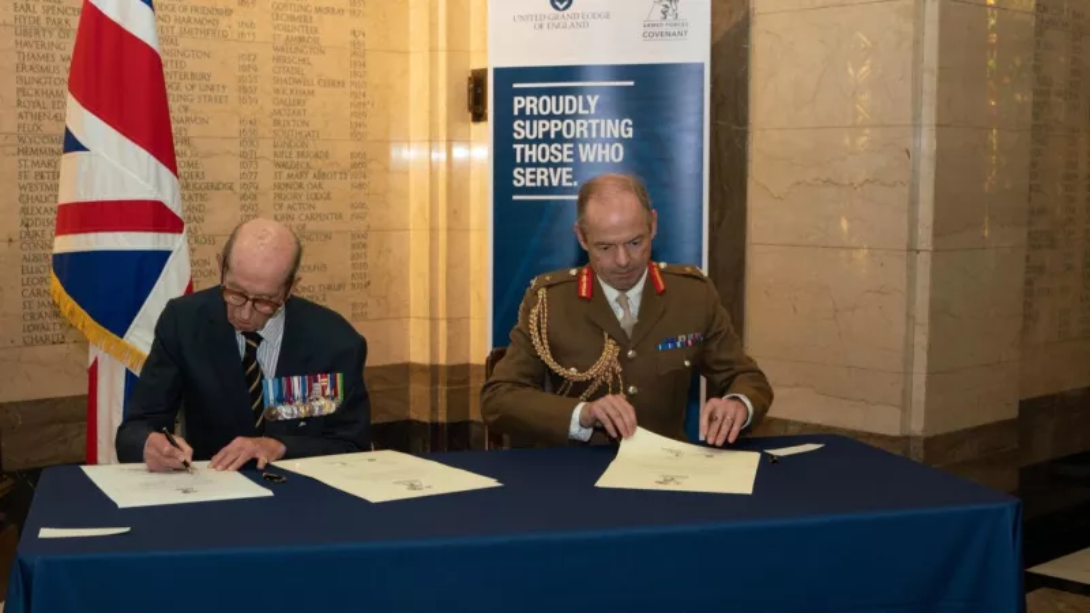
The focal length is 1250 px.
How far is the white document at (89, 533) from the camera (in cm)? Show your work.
Edges: (38, 533), (127, 532)
Actual size ≈ 15.2 cm
Size in pixels = √((127 - 38)² + (533 - 532)²) = 89 px
Depth = focal length · actual size / size in pixels = 1250 · 15.2 / 89 = 213.5 cm
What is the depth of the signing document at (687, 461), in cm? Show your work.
Edges: (614, 457), (759, 465)
Actual size ≈ 31.6 cm
Size in pixels = √((759 - 614)² + (465 - 457)²) = 145 px
Depth = focal length · actual size / size in pixels = 1250 · 31.6 / 145 = 272.4 cm
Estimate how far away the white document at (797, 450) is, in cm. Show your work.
Edges: (765, 453), (824, 444)
Actual size ≈ 14.3 cm
Size in pixels = √((824 - 765)² + (453 - 444)²) = 60 px
Depth = focal length · actual size / size in pixels = 1250 · 14.3 / 60 = 297.9 cm
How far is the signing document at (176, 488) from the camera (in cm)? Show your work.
Edges: (81, 468), (272, 495)
Actual size ≈ 38.3 cm
Size in pixels = √((272 - 81)² + (495 - 468)²) = 193 px
Depth = focal length · actual size / size in pixels = 1250 · 38.3 / 193 = 248.1 cm
